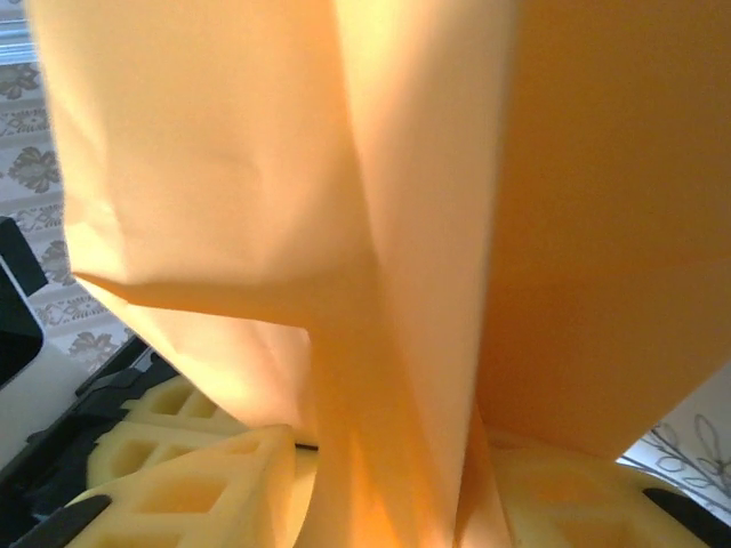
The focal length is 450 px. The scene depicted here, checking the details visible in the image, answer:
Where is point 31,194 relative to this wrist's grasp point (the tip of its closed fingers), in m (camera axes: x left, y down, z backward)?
(0.492, -0.150, -0.547)

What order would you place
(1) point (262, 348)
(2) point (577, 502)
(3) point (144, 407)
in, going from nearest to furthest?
(2) point (577, 502) < (1) point (262, 348) < (3) point (144, 407)

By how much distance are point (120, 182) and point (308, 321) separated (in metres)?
0.04

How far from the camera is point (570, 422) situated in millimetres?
80

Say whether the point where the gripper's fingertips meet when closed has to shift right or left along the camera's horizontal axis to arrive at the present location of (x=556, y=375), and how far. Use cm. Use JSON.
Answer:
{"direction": "right", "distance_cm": 3.1}

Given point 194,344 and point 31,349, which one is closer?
point 194,344

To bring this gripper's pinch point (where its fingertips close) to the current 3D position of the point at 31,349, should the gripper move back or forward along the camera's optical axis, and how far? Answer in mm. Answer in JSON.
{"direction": "forward", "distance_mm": 30}

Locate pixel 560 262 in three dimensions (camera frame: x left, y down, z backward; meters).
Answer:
(-0.031, -0.002, -0.071)

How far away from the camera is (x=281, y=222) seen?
0.226ft

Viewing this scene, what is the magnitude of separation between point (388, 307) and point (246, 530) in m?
0.04

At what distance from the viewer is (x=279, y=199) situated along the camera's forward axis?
67 mm

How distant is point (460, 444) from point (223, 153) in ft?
0.19

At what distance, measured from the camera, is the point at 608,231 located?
6.8 cm

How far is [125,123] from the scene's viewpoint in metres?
0.07

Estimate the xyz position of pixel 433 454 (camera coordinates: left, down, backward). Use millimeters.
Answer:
(-10, 29, -72)

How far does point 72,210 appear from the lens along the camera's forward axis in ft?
0.24

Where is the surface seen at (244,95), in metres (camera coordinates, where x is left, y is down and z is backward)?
(0.017, -0.025, -0.061)

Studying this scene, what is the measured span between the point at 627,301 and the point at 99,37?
89 mm

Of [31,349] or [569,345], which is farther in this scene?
[31,349]

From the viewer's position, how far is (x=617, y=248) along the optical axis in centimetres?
6.9

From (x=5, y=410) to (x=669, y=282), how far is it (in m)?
0.16

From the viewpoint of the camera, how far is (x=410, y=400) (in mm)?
72

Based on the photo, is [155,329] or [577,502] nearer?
[577,502]

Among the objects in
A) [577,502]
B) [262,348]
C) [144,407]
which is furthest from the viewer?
[144,407]

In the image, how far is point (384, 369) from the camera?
0.07m

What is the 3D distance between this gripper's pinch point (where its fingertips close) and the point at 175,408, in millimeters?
63
